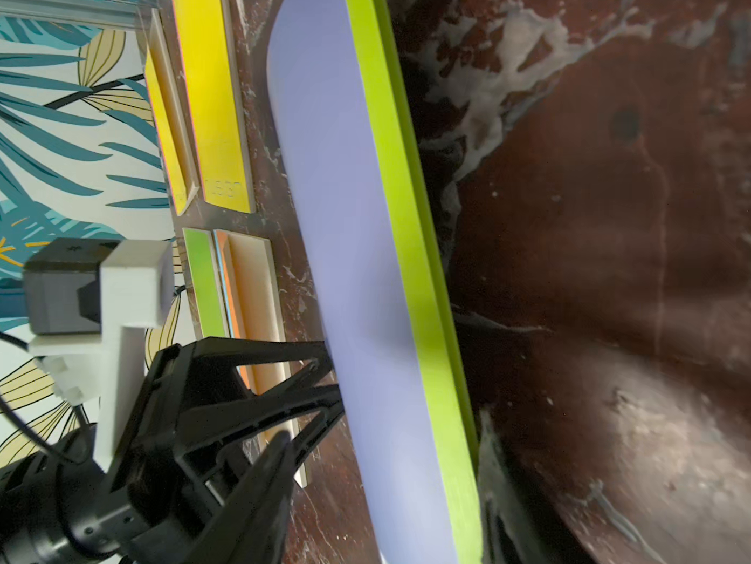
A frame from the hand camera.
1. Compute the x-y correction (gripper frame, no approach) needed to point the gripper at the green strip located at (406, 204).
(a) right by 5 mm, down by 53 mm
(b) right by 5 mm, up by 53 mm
(b) right by 5 mm, up by 53 mm
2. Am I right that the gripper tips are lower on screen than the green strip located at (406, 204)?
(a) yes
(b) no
(a) yes
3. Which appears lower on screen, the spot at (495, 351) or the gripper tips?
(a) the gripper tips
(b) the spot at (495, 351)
(a) the gripper tips
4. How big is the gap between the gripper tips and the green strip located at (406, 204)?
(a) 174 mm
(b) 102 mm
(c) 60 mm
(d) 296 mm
(c) 60 mm
